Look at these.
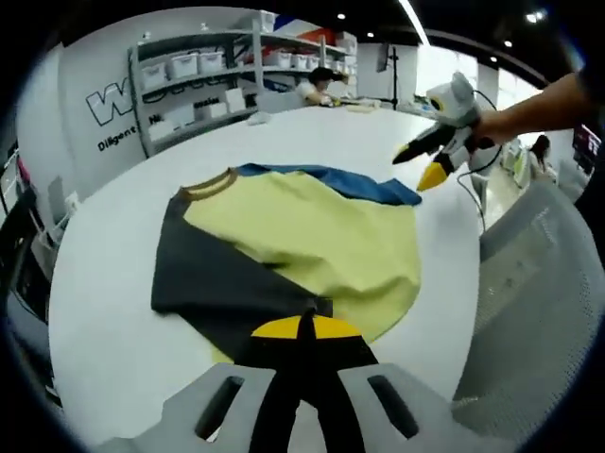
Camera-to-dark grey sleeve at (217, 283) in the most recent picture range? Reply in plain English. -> Depth: 19.6 centimetres.
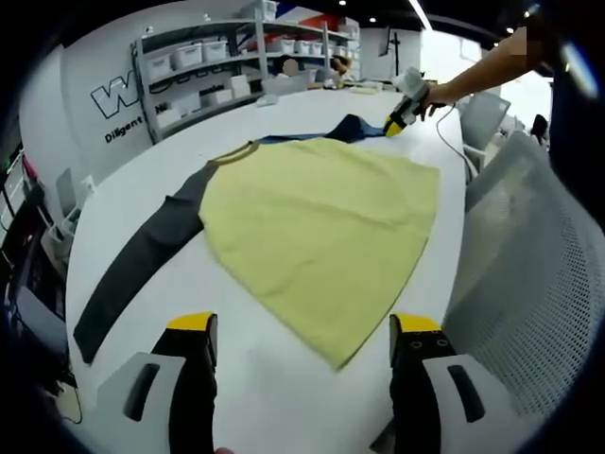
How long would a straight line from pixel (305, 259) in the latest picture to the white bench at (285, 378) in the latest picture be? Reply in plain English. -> It comes to 11.9 centimetres.
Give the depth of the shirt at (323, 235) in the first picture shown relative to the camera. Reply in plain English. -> Roughly 26.2 centimetres from the viewpoint.
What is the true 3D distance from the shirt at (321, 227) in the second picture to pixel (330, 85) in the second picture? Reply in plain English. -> Close to 164.8 centimetres.
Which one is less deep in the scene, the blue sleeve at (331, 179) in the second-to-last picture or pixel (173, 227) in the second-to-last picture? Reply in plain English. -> It looks like pixel (173, 227) in the second-to-last picture is nearer.
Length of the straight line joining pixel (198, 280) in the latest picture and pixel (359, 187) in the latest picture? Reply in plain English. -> Estimated: 25.1 centimetres.
